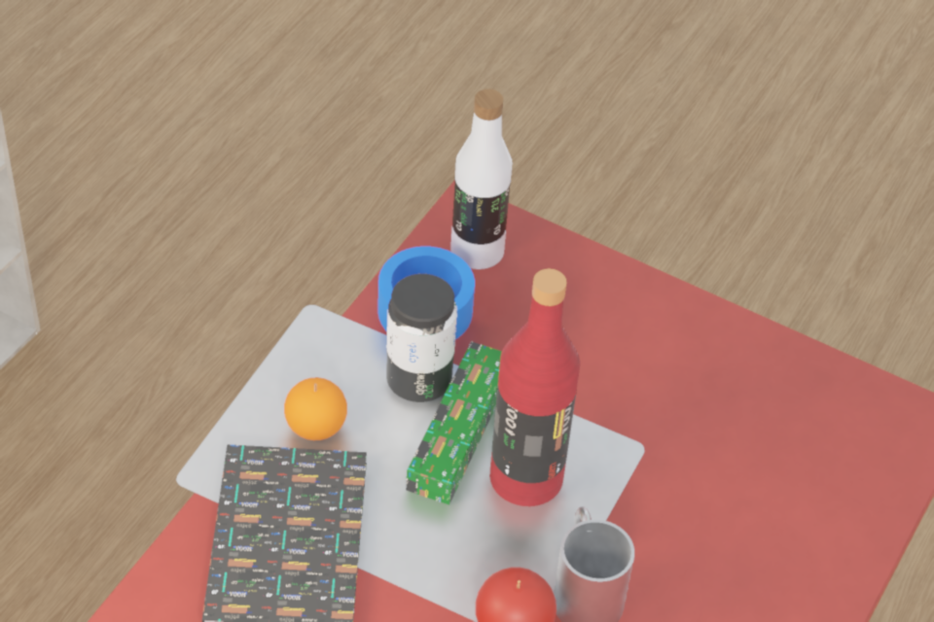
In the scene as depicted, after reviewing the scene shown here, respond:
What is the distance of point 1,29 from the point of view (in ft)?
12.291

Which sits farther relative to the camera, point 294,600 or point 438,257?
point 438,257

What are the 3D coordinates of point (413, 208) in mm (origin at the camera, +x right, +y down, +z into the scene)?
(-93, -181, 3495)

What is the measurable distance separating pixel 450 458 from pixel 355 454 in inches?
3.88

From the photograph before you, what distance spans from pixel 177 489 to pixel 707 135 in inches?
47.91

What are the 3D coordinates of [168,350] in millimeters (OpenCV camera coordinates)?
(-490, 65, 3259)

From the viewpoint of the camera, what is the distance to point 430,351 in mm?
2012

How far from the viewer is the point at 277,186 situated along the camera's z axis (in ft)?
11.530

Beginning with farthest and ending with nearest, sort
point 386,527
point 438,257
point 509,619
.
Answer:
point 438,257, point 386,527, point 509,619

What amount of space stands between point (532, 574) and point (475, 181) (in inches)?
17.91

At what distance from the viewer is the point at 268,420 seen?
80.98 inches

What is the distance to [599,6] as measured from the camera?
12.703 ft

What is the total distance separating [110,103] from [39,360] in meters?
0.609

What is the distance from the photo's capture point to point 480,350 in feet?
6.841

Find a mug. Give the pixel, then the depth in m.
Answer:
(593, 560), 1.930 m

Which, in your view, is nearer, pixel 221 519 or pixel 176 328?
pixel 221 519

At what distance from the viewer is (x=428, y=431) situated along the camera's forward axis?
79.25 inches

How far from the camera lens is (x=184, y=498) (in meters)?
3.070
